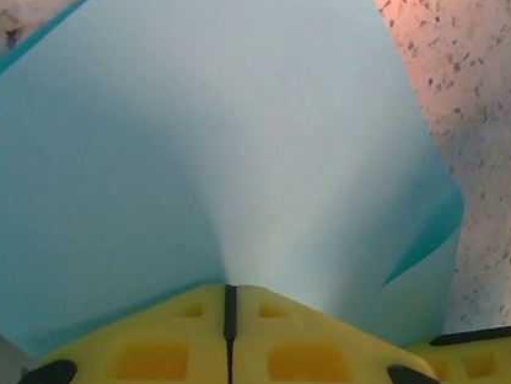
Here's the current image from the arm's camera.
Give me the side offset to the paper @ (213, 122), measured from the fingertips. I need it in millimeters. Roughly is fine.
left: 4 millimetres
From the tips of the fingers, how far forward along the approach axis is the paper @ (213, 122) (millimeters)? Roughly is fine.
11 millimetres
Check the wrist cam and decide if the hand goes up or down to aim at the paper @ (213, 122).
up
